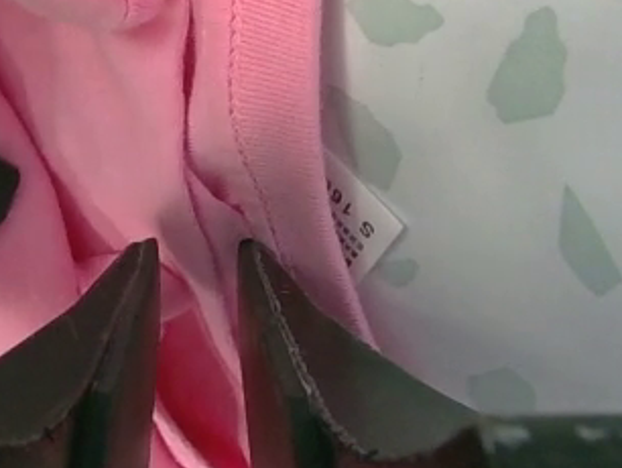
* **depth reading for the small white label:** 5.2 inches
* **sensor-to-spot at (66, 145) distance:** 6.3 inches
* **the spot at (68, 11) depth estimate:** 5.0 inches
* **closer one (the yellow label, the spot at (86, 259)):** can't see any yellow label
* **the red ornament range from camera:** can't see any red ornament
